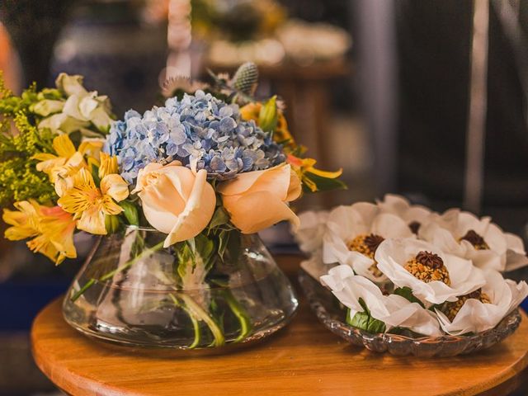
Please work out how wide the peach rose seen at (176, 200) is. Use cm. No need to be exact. 7 centimetres
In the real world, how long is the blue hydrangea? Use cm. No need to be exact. 14 centimetres
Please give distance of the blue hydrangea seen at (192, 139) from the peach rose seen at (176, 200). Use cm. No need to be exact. 5 centimetres
